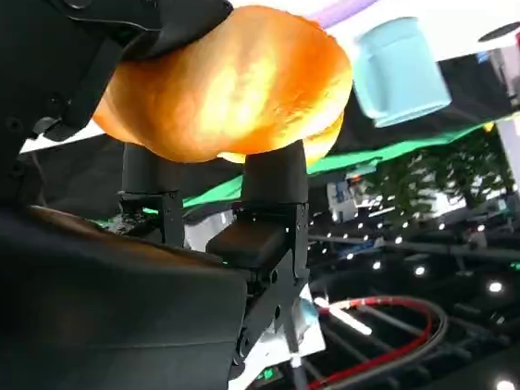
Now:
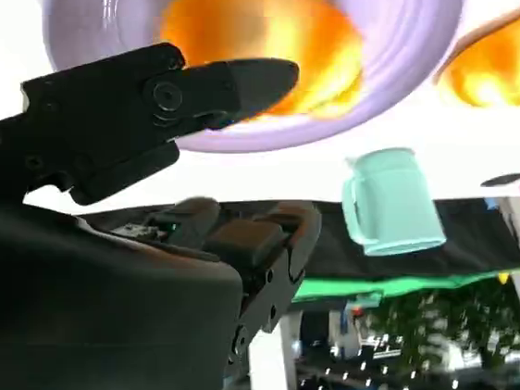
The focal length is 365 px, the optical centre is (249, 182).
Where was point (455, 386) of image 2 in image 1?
[442, 227]
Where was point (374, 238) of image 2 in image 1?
[384, 110]
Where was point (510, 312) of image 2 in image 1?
[492, 156]
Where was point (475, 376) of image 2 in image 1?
[459, 216]
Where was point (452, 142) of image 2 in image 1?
[456, 2]
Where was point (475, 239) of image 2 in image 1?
[466, 94]
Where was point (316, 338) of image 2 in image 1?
[318, 209]
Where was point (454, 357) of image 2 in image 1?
[441, 203]
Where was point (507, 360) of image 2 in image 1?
[488, 198]
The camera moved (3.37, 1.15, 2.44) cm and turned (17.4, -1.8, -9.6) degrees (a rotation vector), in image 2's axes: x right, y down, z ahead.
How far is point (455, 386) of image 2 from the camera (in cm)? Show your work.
Match in image 1: (442, 227)
Lens distortion: small
With the camera's turn undone = (442, 227) rotated by (-17.4, 1.8, 9.6) degrees = (457, 388)
Disparity in x = 457 - 455 = 2 px, too small to triangulate
Depth ≈ 410.9 cm
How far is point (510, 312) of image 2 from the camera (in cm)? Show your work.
Match in image 1: (492, 156)
Lens distortion: small
With the camera's turn undone = (492, 156) rotated by (-17.4, 1.8, 9.6) degrees = (511, 314)
Disparity in y = 314 - 312 = 2 px, too small to triangulate
Depth ≈ 337.9 cm
